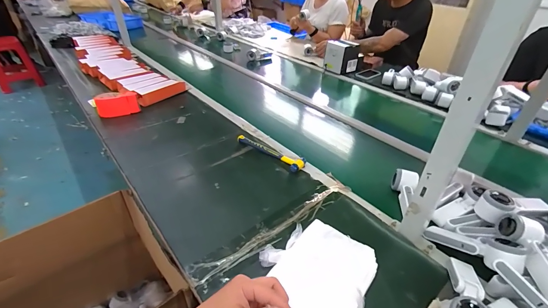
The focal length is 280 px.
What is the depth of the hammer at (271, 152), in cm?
86.2
